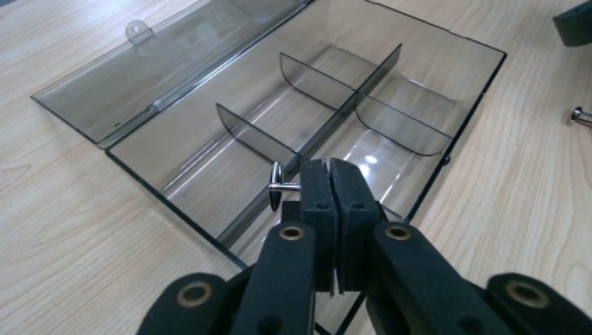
Q1. Depth of the lid at (112, 91) from the viewer, in cm?
A1. 21.5

Q2. Depth of point (411, 39) from the viewer, in cm?
A2. 20.2

Q3. Depth of point (90, 30) from the viewer, in cm?
A3. 25.6

Q4. Depth of point (140, 212) from the viewer, in cm?
A4. 16.5

Q5. Depth of point (261, 232) from the viewer, in cm?
A5. 15.7

Q6. Depth of point (383, 20) from the viewer, in cm?
A6. 20.4

